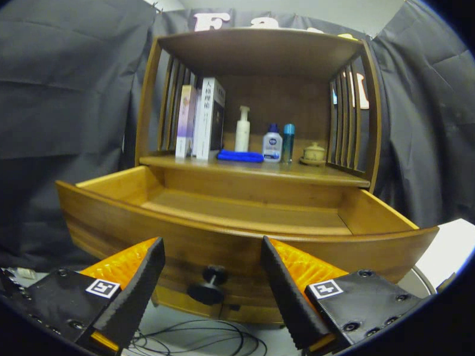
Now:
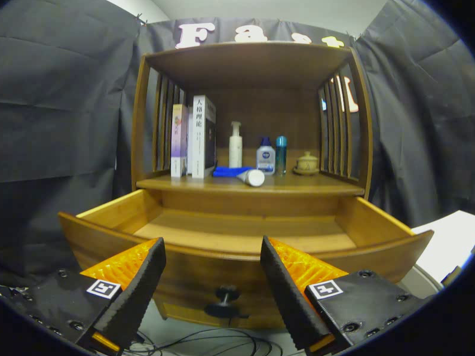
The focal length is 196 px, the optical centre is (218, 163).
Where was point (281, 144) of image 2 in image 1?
[289, 132]
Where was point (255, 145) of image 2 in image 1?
[262, 131]
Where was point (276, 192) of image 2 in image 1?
[279, 176]
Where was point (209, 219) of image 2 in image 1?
[209, 201]
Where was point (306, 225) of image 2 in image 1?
[308, 214]
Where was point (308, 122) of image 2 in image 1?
[318, 114]
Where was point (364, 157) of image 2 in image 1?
[371, 153]
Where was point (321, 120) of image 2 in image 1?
[331, 113]
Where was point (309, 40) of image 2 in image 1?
[323, 33]
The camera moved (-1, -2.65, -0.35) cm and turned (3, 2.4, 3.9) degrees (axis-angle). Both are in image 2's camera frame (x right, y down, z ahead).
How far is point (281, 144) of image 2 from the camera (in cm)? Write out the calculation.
Same point in image 1: (289, 132)
Lens distortion: too large to triangulate
Depth by eye: about 60.2 cm
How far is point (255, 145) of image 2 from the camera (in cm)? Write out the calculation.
Same point in image 1: (262, 131)
Lens distortion: too large to triangulate
Depth by eye: about 71.8 cm
